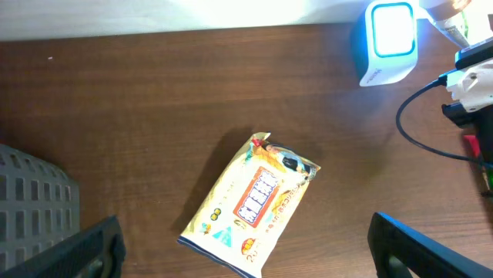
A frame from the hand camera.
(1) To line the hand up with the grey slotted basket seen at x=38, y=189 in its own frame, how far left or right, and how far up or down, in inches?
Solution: left: 10.1 in, then down: 4.6 in
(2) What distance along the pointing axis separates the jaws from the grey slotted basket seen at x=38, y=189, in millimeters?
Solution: roughly 174 mm
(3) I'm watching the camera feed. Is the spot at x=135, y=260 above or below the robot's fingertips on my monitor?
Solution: below
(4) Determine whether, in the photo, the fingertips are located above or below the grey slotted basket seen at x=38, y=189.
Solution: below
